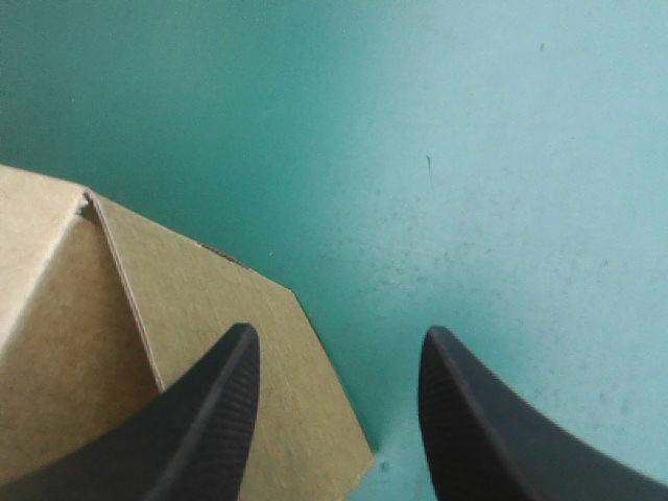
[request] How long would a straight line from the surface at (458, 264) to the surface at (657, 159) be (mm)? Leave out the unit.
[reply] 115
[request] Not the pixel distance, the real one: how far is the surface at (258, 30) from the surface at (92, 58) (mm)? Leave out the unit.
[reply] 123
[request] How far is it from the surface at (543, 471) over to the surface at (598, 18) (mm)? Leave out the unit.
[reply] 294
[request] From where this photo was taken, how far away is the surface at (92, 58) (mm)? Leave out the unit.
[reply] 365
[request] Let me know the depth of the surface at (258, 30). I need it in mm. Leave out the unit.
[reply] 339
[request] Is the surface at (458, 264) more remote from the camera than the surface at (543, 471)? Return a boolean.
[reply] true
[request] Quick one: depth of the surface at (657, 159) (mm)? Leave out the unit.
[reply] 272
